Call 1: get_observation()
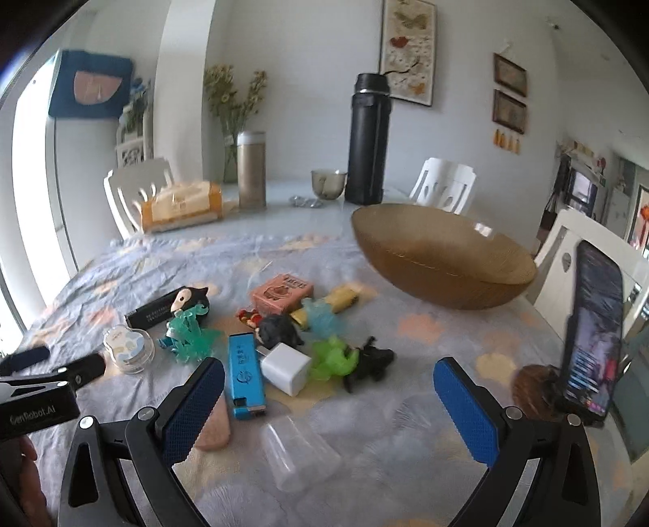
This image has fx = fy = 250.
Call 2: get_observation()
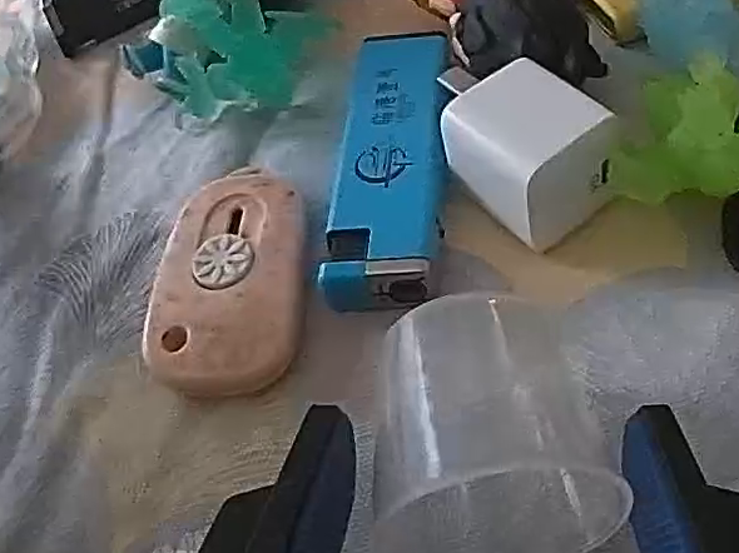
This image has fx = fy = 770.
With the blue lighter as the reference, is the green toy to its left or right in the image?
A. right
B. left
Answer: A
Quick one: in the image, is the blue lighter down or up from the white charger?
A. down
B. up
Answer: A
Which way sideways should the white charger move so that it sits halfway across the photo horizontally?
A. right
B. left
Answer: B
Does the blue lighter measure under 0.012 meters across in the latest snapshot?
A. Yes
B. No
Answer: B
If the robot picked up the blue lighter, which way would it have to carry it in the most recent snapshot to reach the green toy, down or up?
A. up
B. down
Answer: A
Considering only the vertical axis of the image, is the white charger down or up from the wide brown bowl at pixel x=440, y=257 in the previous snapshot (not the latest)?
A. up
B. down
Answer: B
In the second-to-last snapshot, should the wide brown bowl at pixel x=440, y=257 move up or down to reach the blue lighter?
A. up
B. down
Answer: B
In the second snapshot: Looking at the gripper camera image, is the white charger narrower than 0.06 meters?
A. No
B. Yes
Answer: B
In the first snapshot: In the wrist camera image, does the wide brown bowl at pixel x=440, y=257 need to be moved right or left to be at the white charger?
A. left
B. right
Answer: A
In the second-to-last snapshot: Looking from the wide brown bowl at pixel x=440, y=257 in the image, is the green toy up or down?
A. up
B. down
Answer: B
